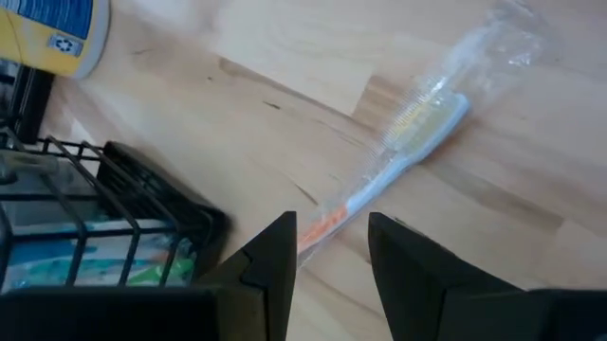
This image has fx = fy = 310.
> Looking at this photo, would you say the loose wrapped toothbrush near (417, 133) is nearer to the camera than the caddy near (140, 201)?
yes
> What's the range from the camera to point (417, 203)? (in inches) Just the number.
5.1
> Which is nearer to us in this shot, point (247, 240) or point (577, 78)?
point (577, 78)
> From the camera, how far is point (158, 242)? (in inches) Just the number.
6.5
